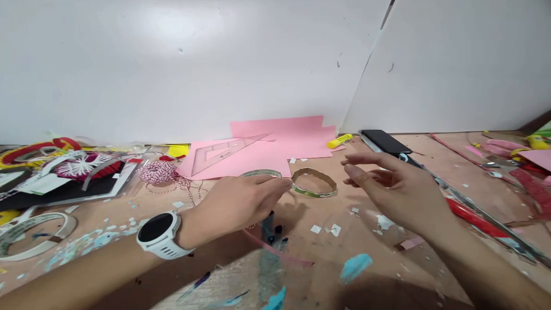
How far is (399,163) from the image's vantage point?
0.623 feet

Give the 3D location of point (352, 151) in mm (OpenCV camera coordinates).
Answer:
(259, -18, 532)

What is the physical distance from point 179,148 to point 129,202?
0.755 feet

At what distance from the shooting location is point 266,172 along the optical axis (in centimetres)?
31.0

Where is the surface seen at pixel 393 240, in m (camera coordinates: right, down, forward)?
(0.218, 0.207, 0.292)

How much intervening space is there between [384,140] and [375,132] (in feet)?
0.161

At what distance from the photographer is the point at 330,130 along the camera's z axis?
0.569 metres

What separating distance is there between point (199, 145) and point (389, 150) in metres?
0.584

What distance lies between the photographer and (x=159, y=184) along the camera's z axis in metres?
0.361

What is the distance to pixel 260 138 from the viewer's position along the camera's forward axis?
1.626 feet

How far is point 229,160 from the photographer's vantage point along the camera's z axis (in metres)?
0.431

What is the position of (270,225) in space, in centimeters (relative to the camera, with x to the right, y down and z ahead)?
(-1.1, 17.7, 29.7)

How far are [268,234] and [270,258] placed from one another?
0.045 meters

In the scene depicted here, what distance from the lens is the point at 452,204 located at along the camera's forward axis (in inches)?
13.70

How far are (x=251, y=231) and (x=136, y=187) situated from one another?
0.302 m

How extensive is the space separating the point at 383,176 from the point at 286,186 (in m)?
0.142

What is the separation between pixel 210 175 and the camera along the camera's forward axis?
392mm

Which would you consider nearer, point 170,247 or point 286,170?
point 170,247

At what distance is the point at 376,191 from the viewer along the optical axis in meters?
0.188
